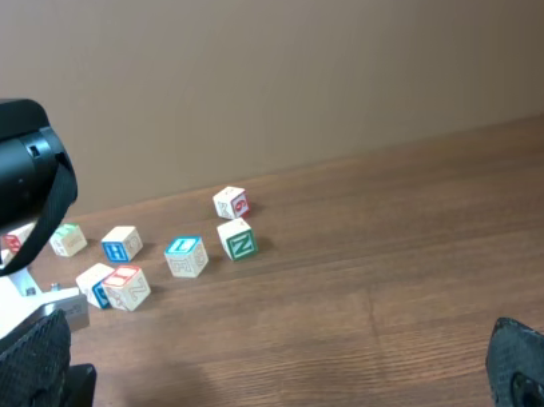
The horizontal offset in the image from the tool tip to the pale wooden cube located at [127, 287] is 14.6 centimeters left.
The side offset from the fingertips to the airplane cube located at [186, 255] works out to 9.5 centimeters left.
The along-axis distance from the fingertips to the airplane cube located at [186, 255] works out to 29.1 centimeters.
